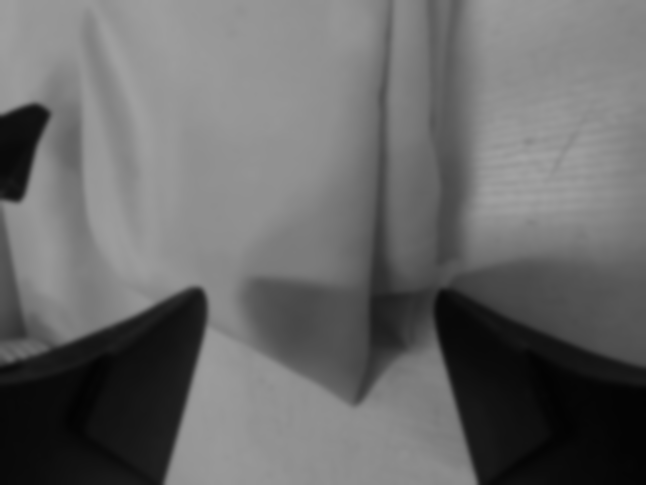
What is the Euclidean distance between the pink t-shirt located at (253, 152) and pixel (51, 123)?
Approximately 13.1 in.

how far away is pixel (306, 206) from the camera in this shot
The camera is 5.8 in from pixel (306, 206).

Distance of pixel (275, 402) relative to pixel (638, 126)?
About 7.9 in.

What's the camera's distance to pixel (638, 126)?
Roughly 4.2 in.

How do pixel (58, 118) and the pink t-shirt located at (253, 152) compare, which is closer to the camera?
Pretty sure it's the pink t-shirt located at (253, 152).

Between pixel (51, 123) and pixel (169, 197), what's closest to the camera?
Pixel (169, 197) is nearer the lens.

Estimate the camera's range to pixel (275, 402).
8.7 in from the camera.

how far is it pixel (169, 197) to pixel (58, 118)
10.2 in

